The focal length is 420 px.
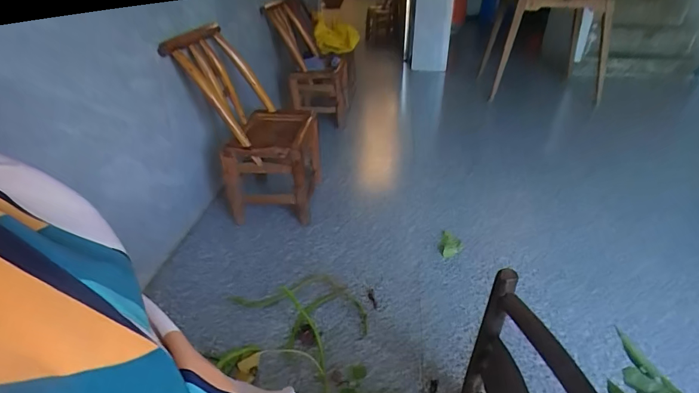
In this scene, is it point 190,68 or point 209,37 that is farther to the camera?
point 209,37

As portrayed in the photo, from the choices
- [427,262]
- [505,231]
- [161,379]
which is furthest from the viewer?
[505,231]

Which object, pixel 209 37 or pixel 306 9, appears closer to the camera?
pixel 209 37

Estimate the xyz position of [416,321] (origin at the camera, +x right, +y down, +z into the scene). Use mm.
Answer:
(177, 330, 1095)

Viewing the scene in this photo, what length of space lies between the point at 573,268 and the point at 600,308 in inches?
6.54

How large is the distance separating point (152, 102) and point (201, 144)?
251 mm

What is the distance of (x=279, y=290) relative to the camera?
1.161 m

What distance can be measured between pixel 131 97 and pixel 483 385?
1.047 meters

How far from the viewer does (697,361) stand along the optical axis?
100.4 cm

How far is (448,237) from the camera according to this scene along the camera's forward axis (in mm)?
1393

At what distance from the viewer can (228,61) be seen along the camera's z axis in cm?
141.5

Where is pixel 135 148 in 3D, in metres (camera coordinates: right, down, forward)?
(-0.556, -0.126, 1.088)

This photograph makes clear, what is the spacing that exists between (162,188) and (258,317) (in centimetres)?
46.7

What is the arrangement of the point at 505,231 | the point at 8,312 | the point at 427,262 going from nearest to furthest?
the point at 8,312, the point at 427,262, the point at 505,231

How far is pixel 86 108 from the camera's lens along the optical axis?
35.82 inches

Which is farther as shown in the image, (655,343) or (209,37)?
(209,37)

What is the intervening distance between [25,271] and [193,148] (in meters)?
1.221

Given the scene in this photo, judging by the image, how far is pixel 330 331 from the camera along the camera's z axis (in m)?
1.070

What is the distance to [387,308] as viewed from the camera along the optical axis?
1130 mm

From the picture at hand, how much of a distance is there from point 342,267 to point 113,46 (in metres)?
0.835

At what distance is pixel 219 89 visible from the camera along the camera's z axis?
1.282 meters

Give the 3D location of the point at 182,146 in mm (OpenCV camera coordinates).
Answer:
(-512, -154, 1281)

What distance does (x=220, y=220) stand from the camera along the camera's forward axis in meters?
1.423
